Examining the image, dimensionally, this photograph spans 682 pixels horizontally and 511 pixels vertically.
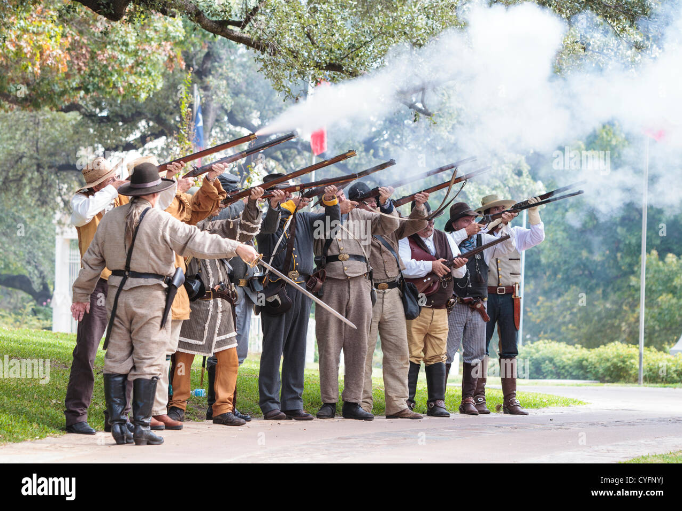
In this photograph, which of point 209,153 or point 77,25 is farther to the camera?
point 77,25

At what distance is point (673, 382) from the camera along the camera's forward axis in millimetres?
20784

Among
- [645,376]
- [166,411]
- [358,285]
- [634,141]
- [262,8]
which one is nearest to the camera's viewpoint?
[166,411]

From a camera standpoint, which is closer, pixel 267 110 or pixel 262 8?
pixel 262 8

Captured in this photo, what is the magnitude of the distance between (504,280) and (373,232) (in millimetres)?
2008

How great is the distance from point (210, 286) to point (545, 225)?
95.3 feet

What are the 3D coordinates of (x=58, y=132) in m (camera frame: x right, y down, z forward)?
(-9.40, -4.09, 28.56)

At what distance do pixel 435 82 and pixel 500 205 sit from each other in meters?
3.59

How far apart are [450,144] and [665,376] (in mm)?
10316

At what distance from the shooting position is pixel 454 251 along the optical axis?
30.4ft

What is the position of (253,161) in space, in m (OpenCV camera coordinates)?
(-1.84, -1.98, 18.08)

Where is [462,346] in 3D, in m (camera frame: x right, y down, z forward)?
(1.35, 1.00, 9.48)

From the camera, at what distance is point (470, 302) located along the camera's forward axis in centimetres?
933

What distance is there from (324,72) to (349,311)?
407 cm

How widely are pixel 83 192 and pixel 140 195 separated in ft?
2.88

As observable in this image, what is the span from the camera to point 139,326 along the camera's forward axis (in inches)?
236

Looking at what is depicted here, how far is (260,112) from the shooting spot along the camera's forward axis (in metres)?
31.8

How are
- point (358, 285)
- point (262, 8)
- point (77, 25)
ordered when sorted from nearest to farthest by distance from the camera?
point (358, 285) → point (262, 8) → point (77, 25)

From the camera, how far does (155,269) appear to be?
605 centimetres

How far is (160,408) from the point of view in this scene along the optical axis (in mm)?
6744

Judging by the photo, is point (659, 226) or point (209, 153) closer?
point (209, 153)

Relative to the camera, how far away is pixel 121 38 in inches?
634

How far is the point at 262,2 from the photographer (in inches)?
419
